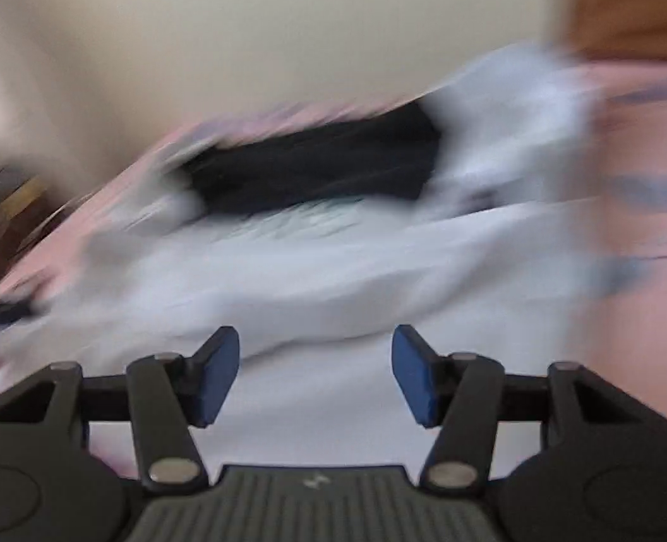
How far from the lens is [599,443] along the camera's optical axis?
0.061m

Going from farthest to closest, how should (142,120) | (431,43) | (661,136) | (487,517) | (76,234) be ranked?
1. (142,120)
2. (76,234)
3. (431,43)
4. (661,136)
5. (487,517)

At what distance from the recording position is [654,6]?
271 millimetres

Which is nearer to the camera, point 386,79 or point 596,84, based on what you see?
point 596,84

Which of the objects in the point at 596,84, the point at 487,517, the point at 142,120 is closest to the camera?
the point at 487,517

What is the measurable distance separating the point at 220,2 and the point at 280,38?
0.093m

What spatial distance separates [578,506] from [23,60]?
0.953m

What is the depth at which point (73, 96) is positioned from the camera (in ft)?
2.487

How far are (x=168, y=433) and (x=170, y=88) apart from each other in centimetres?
68.4

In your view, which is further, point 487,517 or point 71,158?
point 71,158

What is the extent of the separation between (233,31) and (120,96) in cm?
31.6

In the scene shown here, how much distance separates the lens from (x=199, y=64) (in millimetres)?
580

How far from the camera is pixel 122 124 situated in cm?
76.5

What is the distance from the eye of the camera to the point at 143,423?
6.8 centimetres

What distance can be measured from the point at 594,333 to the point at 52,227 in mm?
887

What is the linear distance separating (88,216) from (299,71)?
0.359 metres

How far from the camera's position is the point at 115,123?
0.776 meters

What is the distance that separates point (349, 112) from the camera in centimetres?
49.1

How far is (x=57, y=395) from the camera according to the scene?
7.1 centimetres

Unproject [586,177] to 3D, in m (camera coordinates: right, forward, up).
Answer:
(0.145, 0.237, 0.050)

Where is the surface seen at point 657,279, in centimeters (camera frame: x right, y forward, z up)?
(14.0, 16.8, -0.7)

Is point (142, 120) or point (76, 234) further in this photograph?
point (142, 120)

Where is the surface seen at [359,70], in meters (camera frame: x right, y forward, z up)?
(0.030, 0.479, 0.218)
